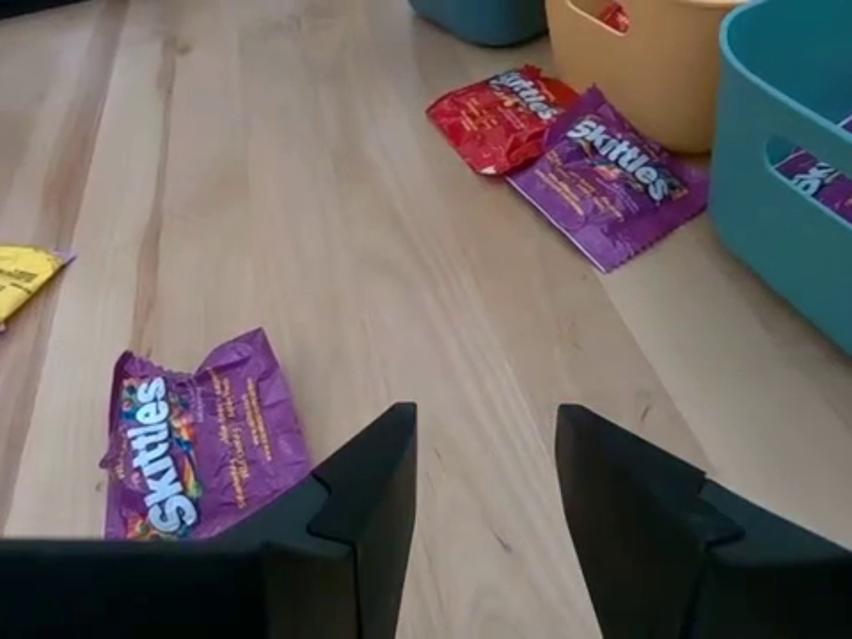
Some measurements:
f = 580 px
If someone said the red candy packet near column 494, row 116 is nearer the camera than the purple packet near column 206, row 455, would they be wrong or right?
wrong

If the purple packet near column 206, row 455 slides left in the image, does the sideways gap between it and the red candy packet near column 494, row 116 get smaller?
no

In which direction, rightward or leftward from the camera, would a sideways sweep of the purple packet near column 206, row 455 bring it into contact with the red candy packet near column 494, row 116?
rightward

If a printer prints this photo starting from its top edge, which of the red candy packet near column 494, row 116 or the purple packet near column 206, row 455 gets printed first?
the red candy packet

